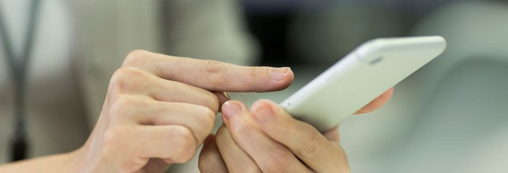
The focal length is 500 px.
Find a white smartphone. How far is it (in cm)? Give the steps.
Position in the image: (360, 78)
Edge pixels: (292, 115), (441, 37)
Size in pixels = sqrt((441 - 292)^2 + (115 - 37)^2) = 168 px
Actual size ≈ 9.0 cm
Depth = focal length * actual size / size in pixels = 500 * 9.0 / 168 = 26.8 cm
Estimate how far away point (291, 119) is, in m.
0.282
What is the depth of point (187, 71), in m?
0.324
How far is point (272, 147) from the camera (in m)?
0.293
